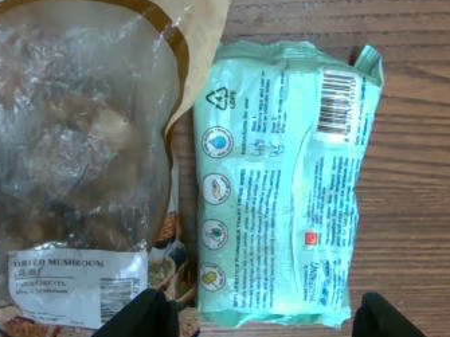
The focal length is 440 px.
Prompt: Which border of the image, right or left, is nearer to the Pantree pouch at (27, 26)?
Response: left

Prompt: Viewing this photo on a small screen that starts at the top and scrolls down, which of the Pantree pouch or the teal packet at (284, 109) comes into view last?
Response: the teal packet

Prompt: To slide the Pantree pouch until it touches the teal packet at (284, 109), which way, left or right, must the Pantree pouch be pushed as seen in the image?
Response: right

